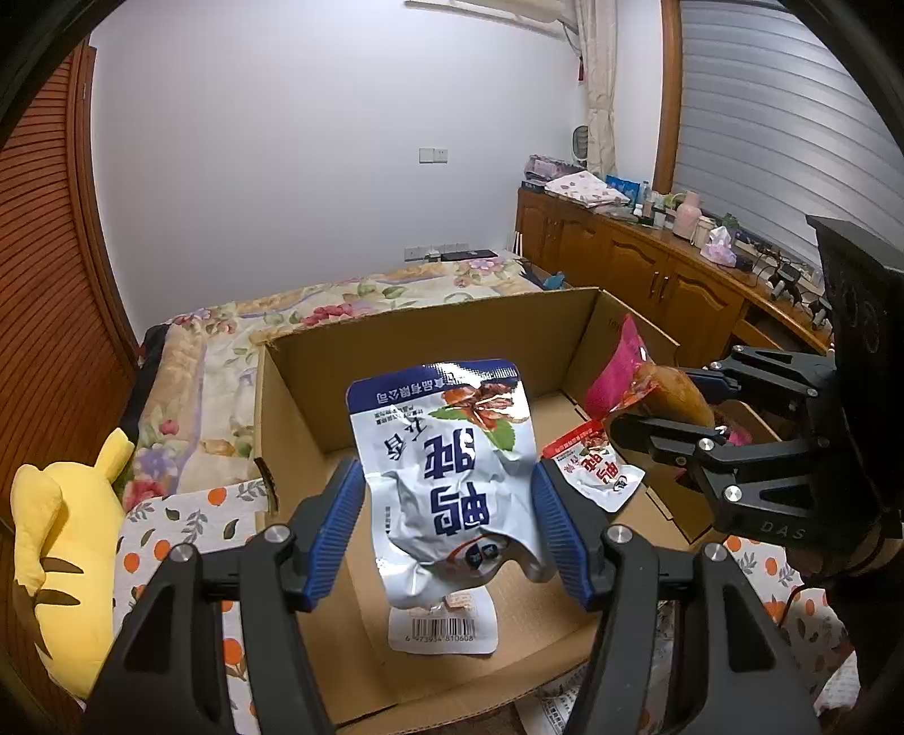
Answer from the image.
The depth of the silver-and-blue pouch relative to the orange-print cloth seen at (187, 521), from the camera's perspective: closer.
Since the orange-print cloth seen at (187, 521) won't move, the open cardboard box seen at (430, 334) must go to the left in the image to meet it.
The horizontal direction the small red-and-white packet must move in the image to reach the orange-print cloth seen at (187, 521) is left.
The side of the image the small red-and-white packet must move toward to reach the silver-and-blue pouch is the left.
Distance to the camera of the open cardboard box seen at (430, 334), compared with the silver-and-blue pouch: farther.
Judged by distance to the camera, the small red-and-white packet versus the silver-and-blue pouch is farther.
